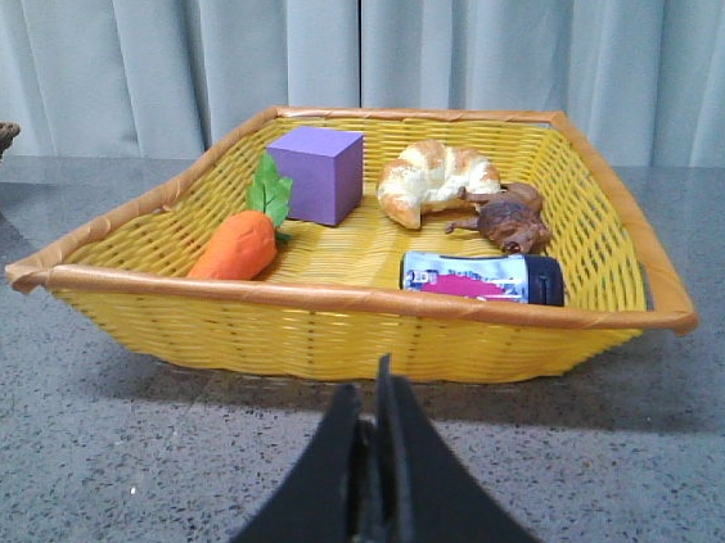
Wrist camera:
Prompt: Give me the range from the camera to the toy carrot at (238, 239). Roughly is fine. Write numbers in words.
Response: forty centimetres

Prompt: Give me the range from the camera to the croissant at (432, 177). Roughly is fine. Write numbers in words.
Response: fifty centimetres

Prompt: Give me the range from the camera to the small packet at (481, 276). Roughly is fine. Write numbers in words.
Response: thirty-one centimetres

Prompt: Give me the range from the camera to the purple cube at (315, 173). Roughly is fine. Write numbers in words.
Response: forty-nine centimetres

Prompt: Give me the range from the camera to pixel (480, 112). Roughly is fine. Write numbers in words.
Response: sixty centimetres

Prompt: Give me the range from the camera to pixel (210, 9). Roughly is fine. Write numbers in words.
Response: seventy-two centimetres

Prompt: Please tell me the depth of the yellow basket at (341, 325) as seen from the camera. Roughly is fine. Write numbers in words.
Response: twenty-seven centimetres

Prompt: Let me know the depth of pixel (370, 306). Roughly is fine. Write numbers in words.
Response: twenty-five centimetres

